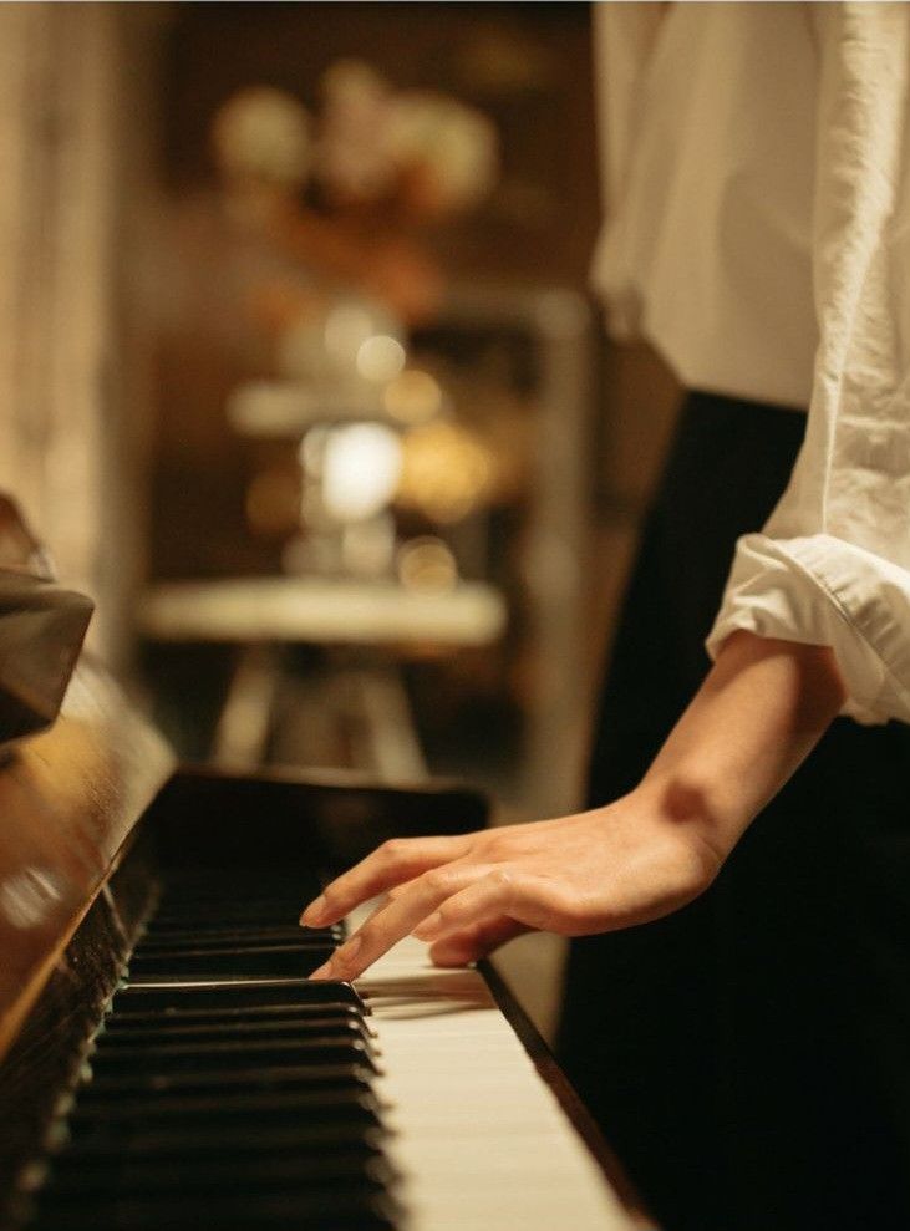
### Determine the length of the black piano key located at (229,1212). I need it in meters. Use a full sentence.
A ruler laid along the black piano key located at (229,1212) would read about 0.090 meters.

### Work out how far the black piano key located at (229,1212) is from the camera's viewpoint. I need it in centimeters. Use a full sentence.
Seen from the camera, the black piano key located at (229,1212) lies at a depth of 50.2 centimeters.

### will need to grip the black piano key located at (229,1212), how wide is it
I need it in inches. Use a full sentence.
The true width of the black piano key located at (229,1212) is 0.4 inches.

